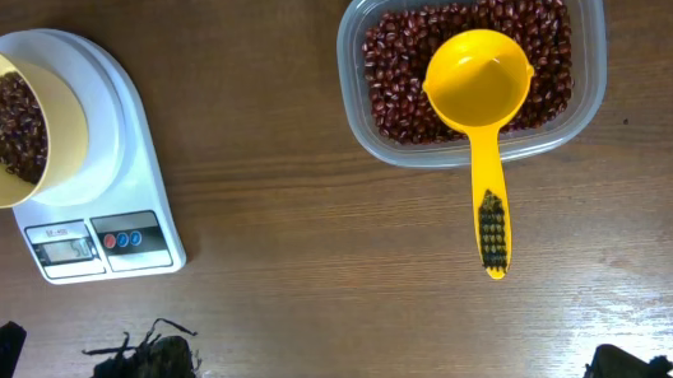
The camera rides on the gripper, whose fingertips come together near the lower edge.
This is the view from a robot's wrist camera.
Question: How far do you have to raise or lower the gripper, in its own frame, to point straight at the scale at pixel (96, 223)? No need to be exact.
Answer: down 95 mm

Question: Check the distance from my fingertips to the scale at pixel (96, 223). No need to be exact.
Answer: 392 mm

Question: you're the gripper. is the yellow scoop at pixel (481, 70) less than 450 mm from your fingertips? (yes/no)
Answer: yes

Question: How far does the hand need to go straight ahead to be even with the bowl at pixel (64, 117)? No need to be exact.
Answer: 234 mm

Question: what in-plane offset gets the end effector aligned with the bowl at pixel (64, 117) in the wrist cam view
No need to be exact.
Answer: left 248 mm; up 7 mm

